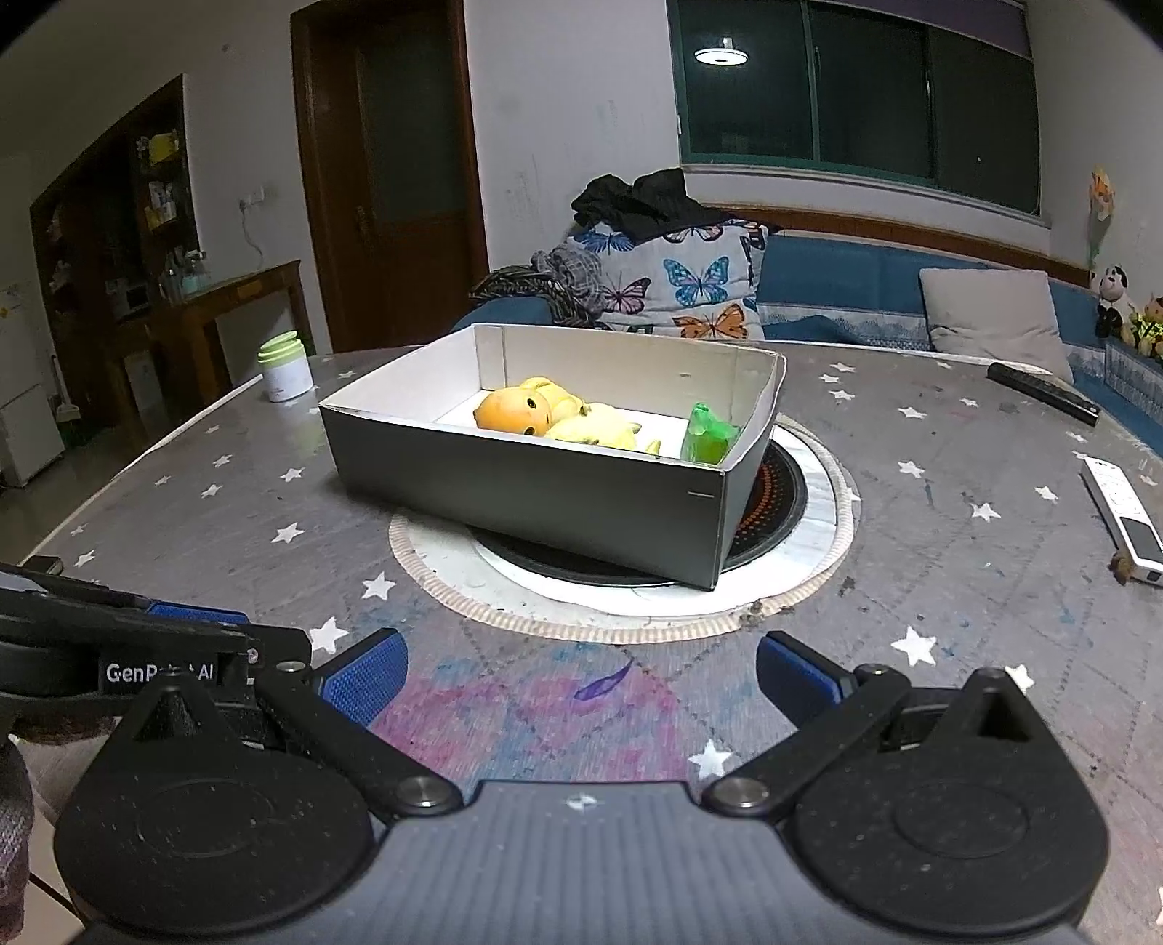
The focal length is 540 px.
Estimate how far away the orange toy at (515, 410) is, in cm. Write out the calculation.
True span ≈ 4.6 cm
Edges: (479, 405), (551, 415)
Apparent span = √((551 − 479)² + (415 − 405)²) = 73 px
Distance from the camera = focal length × true span ÷ apparent span = 540 × 4.6 ÷ 73 = 34.0 cm
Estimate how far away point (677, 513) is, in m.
0.25
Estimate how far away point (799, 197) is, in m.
2.02
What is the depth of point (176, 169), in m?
1.99
